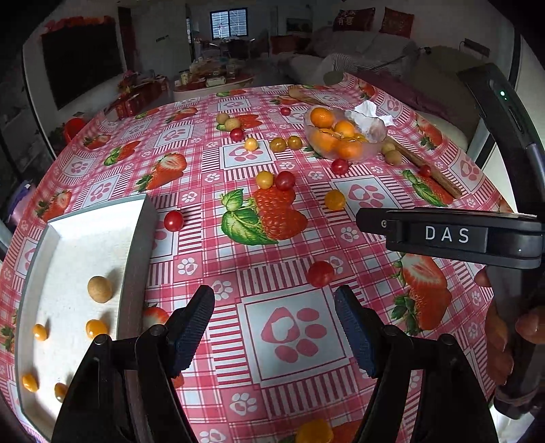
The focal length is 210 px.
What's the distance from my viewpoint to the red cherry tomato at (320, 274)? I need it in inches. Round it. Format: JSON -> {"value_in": 6}
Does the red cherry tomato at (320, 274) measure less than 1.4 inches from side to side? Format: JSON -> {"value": true}
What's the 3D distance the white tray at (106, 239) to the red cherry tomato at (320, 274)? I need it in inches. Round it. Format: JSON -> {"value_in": 9}
